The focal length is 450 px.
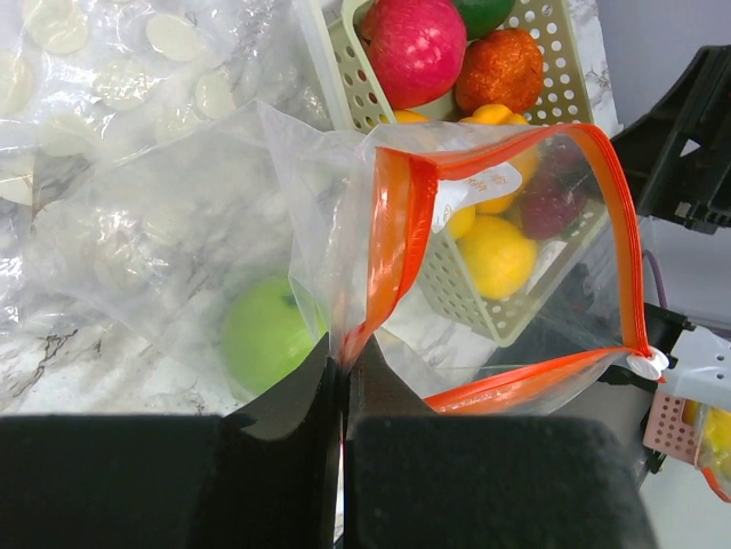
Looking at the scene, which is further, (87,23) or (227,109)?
(227,109)

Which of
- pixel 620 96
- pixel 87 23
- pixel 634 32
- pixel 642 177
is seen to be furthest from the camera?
pixel 620 96

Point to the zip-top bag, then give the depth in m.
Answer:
[170, 229], 0.286 m

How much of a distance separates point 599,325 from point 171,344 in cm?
44.2

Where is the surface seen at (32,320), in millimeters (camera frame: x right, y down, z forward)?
(-191, 23, 250)

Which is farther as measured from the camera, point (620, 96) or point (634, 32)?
point (620, 96)

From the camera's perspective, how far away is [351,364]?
10.8 cm

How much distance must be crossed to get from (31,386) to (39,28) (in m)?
0.195

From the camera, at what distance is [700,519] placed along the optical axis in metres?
0.872

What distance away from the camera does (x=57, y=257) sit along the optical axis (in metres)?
0.252

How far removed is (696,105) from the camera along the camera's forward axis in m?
0.261

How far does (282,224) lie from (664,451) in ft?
2.623

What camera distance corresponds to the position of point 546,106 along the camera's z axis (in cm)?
42.4

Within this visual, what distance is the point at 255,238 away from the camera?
322mm

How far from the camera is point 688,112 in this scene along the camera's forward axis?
264 millimetres

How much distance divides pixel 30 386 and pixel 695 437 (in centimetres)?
90.3

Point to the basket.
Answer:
(480, 315)

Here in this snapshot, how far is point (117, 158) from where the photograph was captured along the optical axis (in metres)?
0.262

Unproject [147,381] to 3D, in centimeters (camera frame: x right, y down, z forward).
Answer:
(-14.6, 6.6, 29.3)
